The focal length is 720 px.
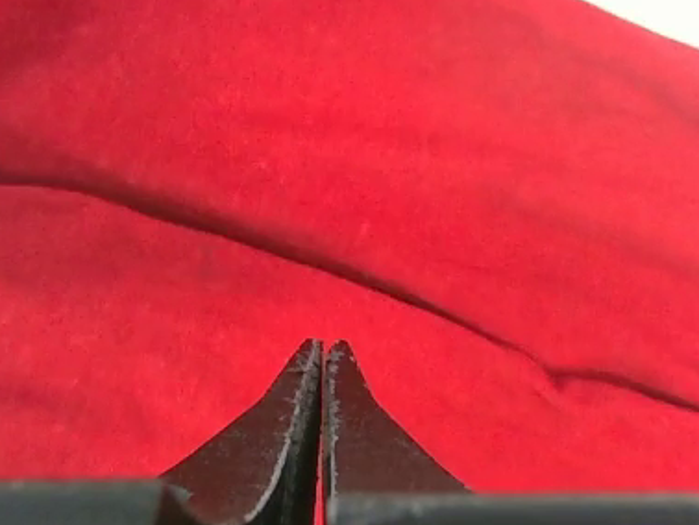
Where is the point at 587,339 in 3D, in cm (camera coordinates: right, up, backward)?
(7.1, -2.3, -21.5)

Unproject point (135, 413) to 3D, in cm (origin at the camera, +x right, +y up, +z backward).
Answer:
(-6.3, -4.5, -21.3)

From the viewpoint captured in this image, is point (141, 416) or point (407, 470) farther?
point (141, 416)

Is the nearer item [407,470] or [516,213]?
[407,470]

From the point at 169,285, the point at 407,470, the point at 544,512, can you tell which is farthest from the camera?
the point at 169,285

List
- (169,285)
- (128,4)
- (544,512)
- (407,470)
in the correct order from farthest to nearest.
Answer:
(169,285)
(128,4)
(407,470)
(544,512)

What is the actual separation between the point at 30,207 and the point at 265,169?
0.203ft

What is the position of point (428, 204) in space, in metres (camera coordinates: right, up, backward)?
(0.022, 0.016, -0.200)

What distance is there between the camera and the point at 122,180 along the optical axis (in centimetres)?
19.1

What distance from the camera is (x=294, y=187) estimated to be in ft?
0.641

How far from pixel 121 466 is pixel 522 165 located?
14.9cm

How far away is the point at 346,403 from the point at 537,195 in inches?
4.39

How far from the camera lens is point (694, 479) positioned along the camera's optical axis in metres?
0.231

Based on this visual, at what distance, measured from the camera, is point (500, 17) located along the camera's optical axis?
187mm

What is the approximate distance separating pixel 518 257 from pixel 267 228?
7.2 cm

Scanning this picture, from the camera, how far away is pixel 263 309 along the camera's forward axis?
205 millimetres

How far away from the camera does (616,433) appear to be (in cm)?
22.3

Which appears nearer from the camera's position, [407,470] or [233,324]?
[407,470]

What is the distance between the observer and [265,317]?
0.675 feet

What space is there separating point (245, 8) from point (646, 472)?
185mm

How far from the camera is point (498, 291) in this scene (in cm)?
20.9

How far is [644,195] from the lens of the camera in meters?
0.205

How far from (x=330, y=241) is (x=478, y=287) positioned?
45 mm
